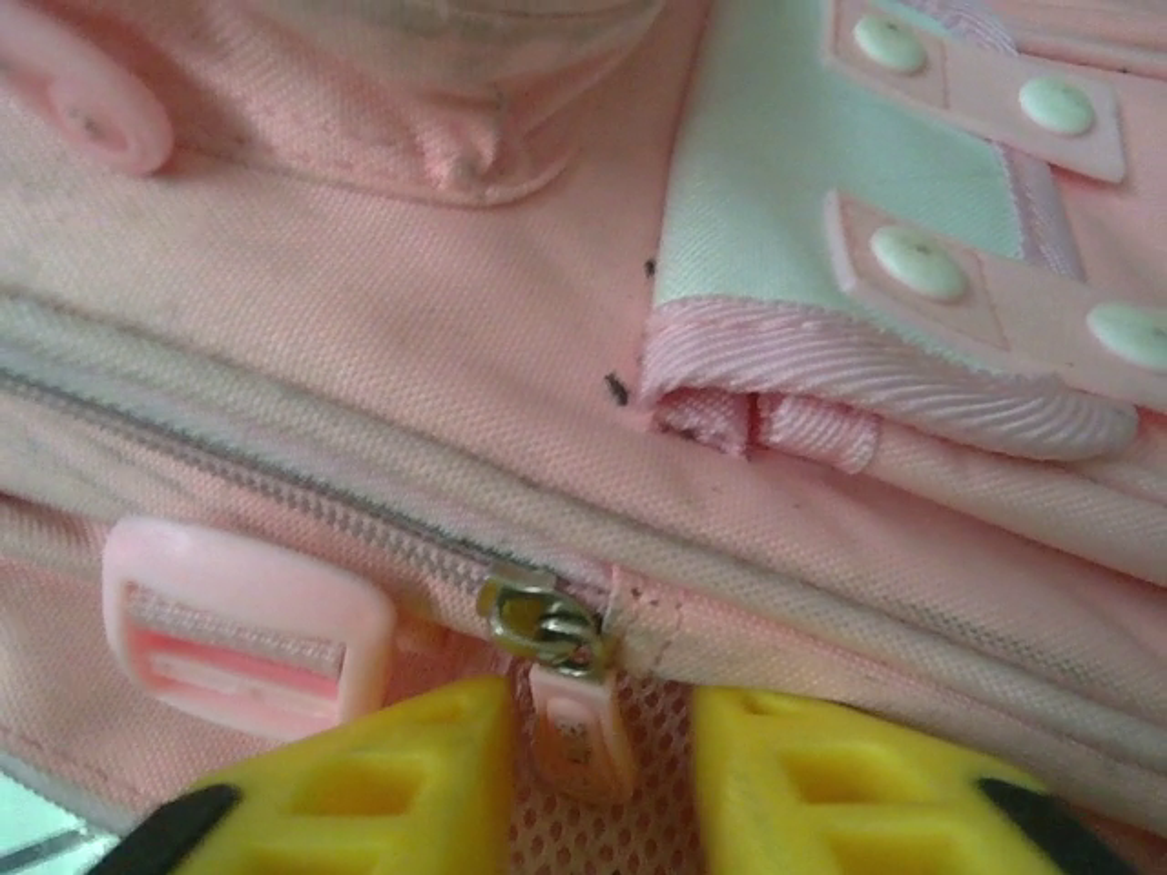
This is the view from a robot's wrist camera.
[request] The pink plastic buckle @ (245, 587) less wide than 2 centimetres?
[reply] No.
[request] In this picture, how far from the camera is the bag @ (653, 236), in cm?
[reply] Looks like 9.1 centimetres.
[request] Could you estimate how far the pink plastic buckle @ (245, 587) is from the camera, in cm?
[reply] The depth is 7.5 centimetres.
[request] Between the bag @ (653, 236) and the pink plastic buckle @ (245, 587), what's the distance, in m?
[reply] 0.063 metres
